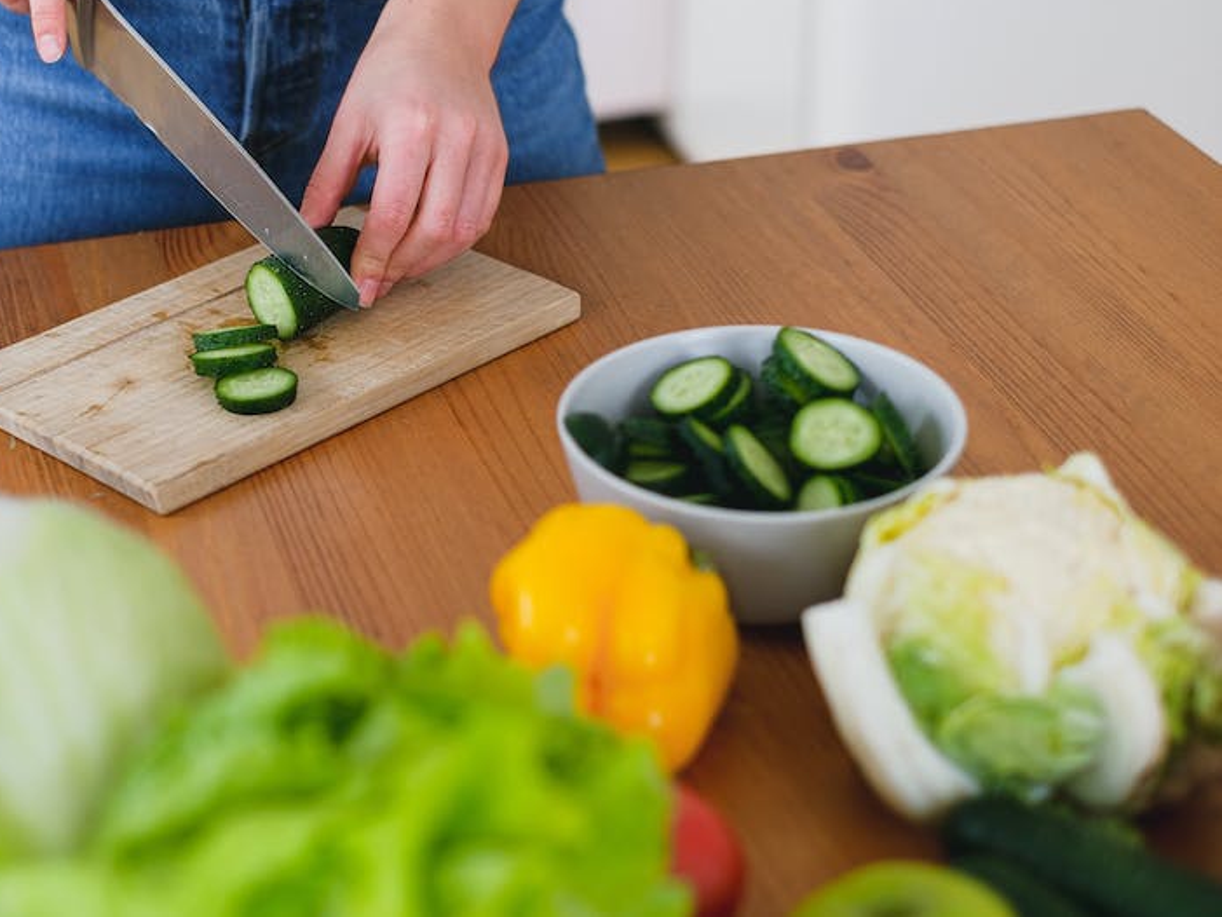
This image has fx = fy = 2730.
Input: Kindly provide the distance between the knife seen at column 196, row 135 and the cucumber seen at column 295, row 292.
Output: about 8.4 cm
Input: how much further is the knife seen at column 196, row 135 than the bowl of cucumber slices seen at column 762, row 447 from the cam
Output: about 19.9 cm
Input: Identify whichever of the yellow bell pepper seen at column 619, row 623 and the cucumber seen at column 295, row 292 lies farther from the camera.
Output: the cucumber
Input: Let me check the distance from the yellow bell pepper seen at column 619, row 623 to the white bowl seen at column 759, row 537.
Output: about 7.1 cm
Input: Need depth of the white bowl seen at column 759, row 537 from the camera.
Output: about 99.3 cm
